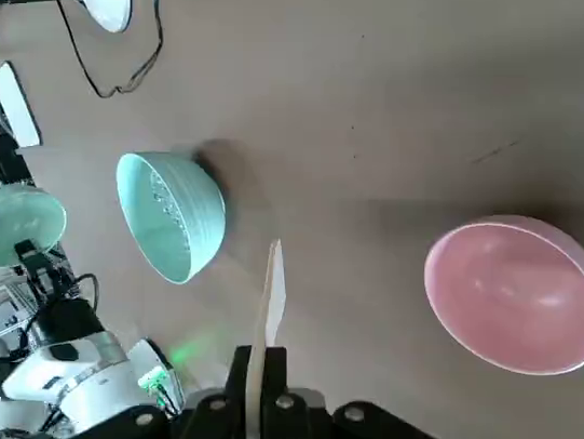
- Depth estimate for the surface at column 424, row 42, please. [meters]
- It's about 0.322 m away.
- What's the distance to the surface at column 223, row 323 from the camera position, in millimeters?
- 784 mm or so.
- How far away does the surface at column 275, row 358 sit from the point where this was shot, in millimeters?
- I'd say 138 mm.
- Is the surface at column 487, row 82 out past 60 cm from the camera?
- Nope.
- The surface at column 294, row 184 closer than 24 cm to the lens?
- Nope.
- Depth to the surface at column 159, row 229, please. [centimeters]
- That's 67.2 cm.
